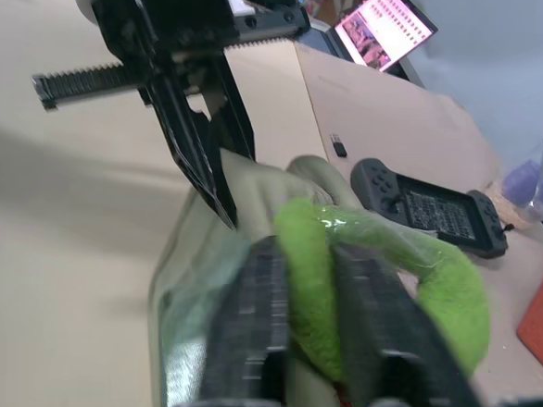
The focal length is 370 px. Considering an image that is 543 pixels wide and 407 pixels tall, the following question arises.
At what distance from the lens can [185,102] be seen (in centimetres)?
15.3

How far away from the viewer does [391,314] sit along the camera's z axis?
0.067 m

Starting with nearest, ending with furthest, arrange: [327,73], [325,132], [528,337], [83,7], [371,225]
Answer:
[371,225], [83,7], [528,337], [325,132], [327,73]

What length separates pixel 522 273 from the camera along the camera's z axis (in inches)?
18.64

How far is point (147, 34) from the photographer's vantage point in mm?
139

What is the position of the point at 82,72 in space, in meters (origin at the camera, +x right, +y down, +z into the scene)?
(-0.079, -0.055, 0.155)

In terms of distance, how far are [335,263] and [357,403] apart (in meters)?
0.032

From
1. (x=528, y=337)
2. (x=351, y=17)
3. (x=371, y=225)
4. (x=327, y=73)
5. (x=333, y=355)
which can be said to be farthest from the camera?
(x=351, y=17)

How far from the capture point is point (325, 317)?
8.8 cm

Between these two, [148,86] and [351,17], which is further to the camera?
[351,17]

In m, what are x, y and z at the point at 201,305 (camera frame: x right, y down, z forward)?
(-0.029, 0.042, 0.151)

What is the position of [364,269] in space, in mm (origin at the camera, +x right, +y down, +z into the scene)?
(21, 15, 82)

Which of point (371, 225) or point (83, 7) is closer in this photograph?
point (371, 225)

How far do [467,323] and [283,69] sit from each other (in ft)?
1.732

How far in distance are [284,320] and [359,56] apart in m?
1.131

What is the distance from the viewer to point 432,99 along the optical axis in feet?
2.538

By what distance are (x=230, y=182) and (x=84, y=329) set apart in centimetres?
15.7

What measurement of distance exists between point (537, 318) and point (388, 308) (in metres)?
0.414

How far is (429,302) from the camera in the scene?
0.100 m

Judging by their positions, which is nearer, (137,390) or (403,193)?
(137,390)

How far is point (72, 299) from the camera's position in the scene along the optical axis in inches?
9.28

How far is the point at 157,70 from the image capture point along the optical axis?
0.149 metres

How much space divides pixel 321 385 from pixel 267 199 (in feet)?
0.185
